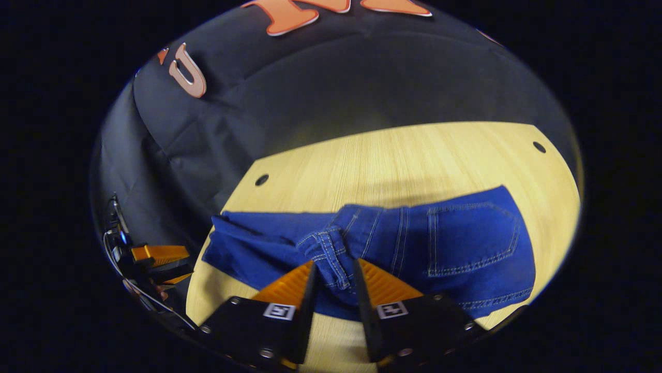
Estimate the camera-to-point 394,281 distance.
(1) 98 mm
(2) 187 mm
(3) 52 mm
1
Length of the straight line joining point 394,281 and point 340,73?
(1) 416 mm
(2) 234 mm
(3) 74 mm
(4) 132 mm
1
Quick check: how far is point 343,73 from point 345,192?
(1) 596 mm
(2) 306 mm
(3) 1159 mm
2
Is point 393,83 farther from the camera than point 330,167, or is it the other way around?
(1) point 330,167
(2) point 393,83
1
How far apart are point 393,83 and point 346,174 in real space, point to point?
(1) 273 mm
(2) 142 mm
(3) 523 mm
1
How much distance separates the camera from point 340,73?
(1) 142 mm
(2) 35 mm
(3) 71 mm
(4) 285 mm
4
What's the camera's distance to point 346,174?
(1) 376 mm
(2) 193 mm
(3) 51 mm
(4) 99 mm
1
